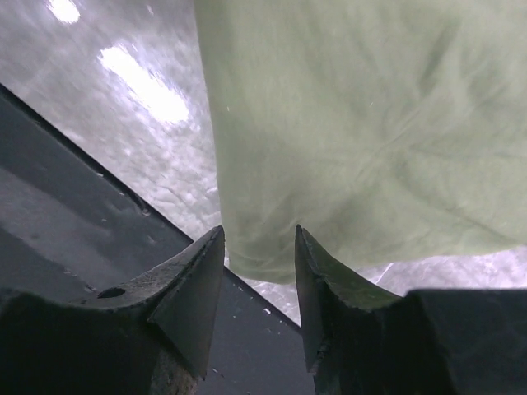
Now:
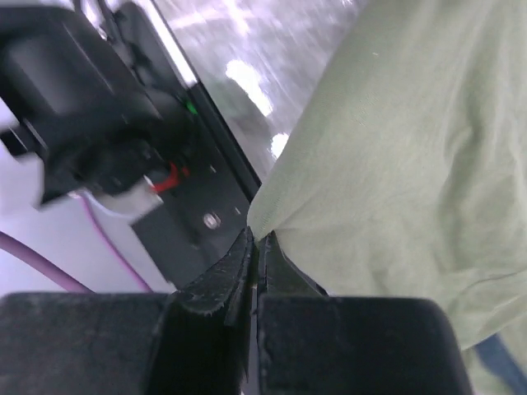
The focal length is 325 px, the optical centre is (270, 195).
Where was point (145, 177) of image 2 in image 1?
out of view
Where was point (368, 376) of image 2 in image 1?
on the gripper
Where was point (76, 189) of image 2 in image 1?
out of view
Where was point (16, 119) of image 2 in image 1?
out of view
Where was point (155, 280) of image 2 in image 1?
out of view
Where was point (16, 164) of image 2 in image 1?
out of view
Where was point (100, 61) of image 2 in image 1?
moved
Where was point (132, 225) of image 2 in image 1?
out of view
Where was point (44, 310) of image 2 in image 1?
on the gripper
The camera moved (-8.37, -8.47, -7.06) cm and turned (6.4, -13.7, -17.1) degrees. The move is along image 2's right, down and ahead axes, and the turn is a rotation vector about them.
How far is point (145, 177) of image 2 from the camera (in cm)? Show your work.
Same point in image 1: out of view, so can't triangulate
Depth by eye ≈ 19.7 cm
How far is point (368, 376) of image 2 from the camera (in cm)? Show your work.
Same point in image 1: it moves with the camera, so can't triangulate
Depth by eye ≈ 2.9 cm
